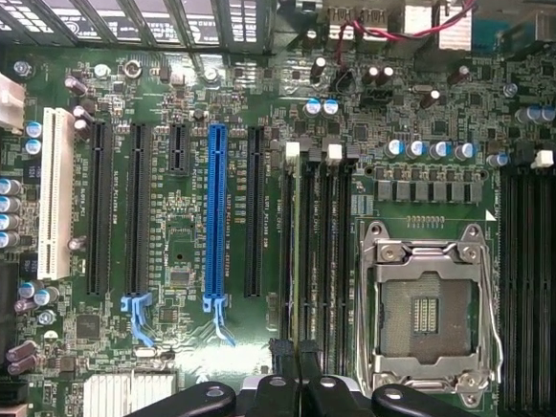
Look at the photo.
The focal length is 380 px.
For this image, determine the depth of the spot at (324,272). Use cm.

20.5

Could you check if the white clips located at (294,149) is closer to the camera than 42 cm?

yep

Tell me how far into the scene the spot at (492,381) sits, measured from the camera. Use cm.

21.0

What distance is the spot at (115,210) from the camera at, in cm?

20.0

